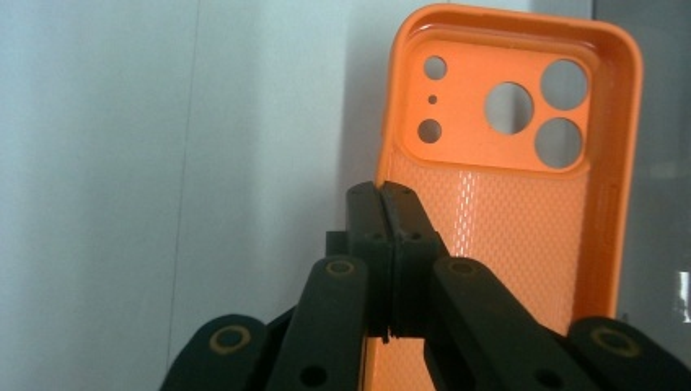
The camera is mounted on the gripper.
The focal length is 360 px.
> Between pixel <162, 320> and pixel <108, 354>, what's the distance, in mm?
~19 mm
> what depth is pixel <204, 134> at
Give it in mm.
~122 mm
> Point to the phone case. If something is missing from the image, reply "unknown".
<504, 202>
